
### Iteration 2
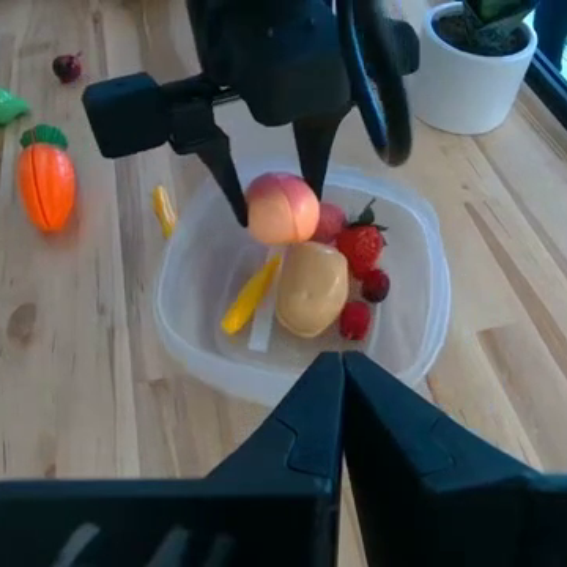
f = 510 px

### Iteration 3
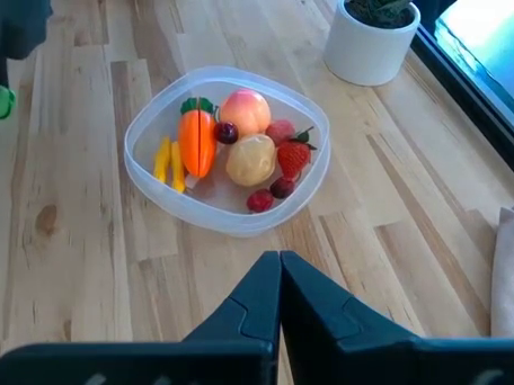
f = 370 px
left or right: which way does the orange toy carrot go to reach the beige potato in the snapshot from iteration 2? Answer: Right
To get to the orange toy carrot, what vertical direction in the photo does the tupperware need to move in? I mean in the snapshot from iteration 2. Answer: Up
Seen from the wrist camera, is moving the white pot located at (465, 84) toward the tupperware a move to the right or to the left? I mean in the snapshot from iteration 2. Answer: Left
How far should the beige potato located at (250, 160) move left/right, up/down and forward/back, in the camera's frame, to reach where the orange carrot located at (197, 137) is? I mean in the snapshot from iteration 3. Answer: 50mm to the left; 22mm up; 9mm forward
